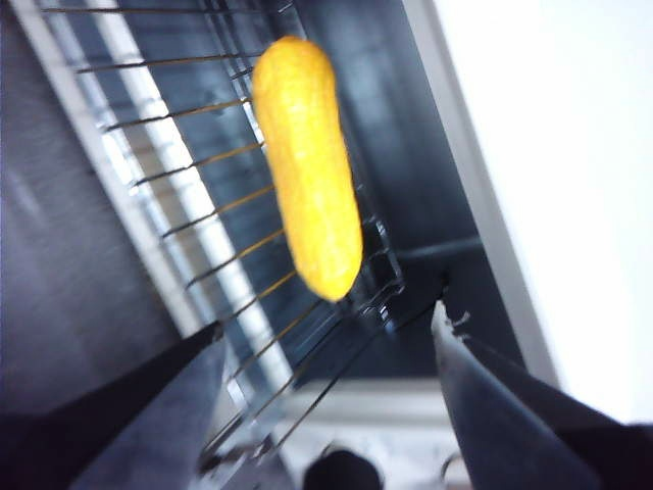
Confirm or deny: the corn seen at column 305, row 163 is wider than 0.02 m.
yes
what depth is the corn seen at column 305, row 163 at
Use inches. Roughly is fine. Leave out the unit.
9
